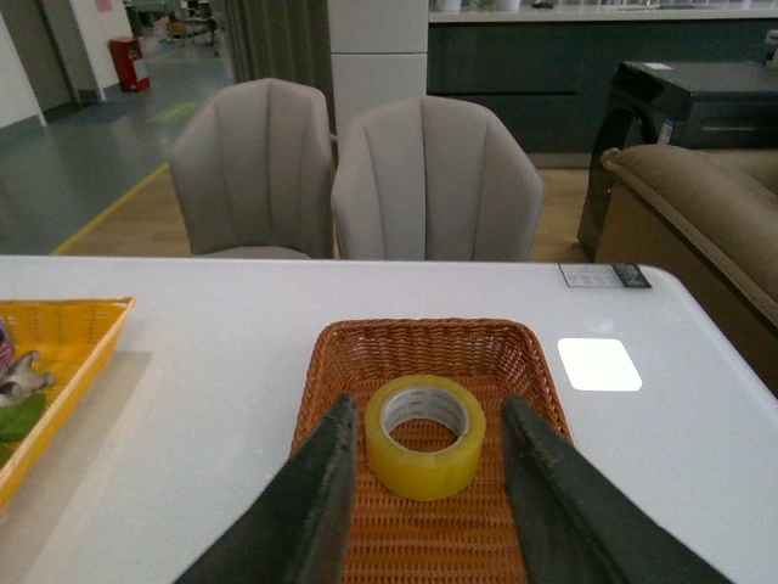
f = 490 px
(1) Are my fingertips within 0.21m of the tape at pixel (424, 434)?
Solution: Nope.
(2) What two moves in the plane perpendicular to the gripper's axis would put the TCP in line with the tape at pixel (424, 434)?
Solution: 0.027m to the right and 0.298m down.
